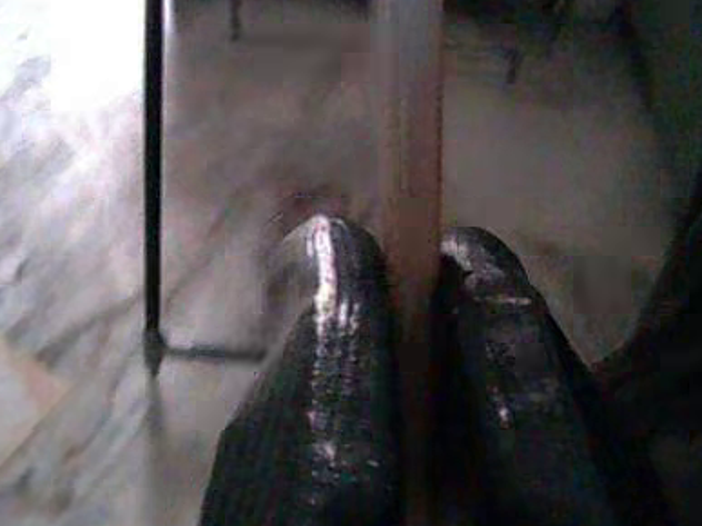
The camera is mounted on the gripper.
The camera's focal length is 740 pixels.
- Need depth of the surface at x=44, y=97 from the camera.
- 107.2 centimetres
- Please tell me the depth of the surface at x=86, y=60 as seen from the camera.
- 113.4 centimetres
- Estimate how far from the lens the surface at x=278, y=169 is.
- 105.0 centimetres
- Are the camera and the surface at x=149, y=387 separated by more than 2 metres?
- no
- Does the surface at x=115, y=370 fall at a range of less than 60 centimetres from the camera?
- no
